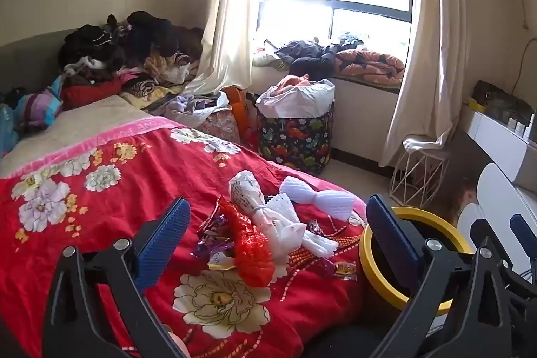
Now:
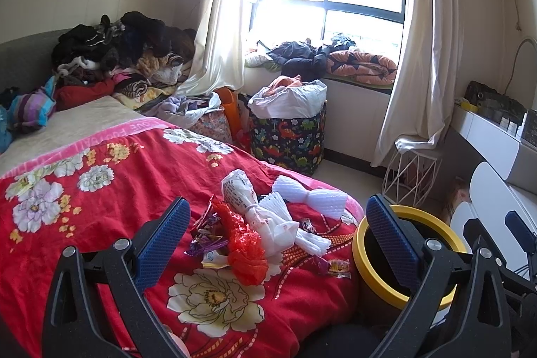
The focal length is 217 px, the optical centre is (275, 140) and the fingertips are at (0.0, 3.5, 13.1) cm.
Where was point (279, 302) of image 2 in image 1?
[284, 304]
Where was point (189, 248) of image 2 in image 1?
[195, 249]
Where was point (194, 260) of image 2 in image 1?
[201, 261]
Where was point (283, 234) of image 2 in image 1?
[290, 236]
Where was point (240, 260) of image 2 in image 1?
[247, 262]
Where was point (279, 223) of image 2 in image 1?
[287, 225]
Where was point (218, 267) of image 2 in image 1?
[224, 269]
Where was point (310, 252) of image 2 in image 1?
[317, 254]
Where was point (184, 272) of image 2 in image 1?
[189, 273]
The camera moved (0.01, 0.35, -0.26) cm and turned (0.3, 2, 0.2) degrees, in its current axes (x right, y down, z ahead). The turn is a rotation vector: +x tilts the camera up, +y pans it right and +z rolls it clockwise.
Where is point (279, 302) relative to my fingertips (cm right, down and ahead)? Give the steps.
In image 1: (284, 304)
Lens distortion: too large to triangulate
Depth: about 21.7 cm
Right of the camera: about 0.4 cm
Down from the camera: about 20.4 cm
From the fingertips = (right, down, depth) - fingertips = (0.4, 20.4, 21.7) - (0.0, 3.5, 13.1) = (0.4, 16.9, 8.6) cm
Between the fingers? no
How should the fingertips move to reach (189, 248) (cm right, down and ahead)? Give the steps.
In image 1: (195, 249)
Lens distortion: too large to triangulate
Depth: about 25.0 cm
Right of the camera: about -11.7 cm
Down from the camera: about 14.6 cm
From the fingertips = (right, down, depth) - fingertips = (-11.7, 14.6, 25.0) - (0.0, 3.5, 13.1) = (-11.7, 11.1, 11.9) cm
Between the fingers? no
